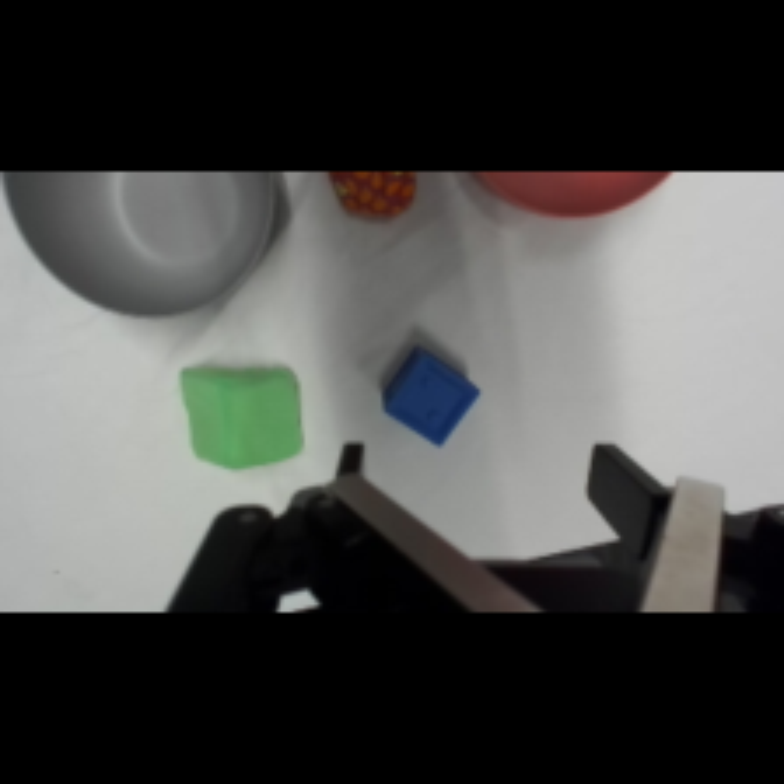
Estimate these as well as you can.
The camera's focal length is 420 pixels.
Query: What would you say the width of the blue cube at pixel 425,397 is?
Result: Maybe 2.4 inches.
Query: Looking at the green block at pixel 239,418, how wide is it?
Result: I'd put it at 3.5 inches.
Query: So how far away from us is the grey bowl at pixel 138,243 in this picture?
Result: 13.3 inches from the camera.
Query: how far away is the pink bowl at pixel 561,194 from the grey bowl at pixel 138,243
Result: Best guess: 13.2 inches.
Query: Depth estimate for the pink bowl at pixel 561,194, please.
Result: It's roughly 12.8 inches from the lens.
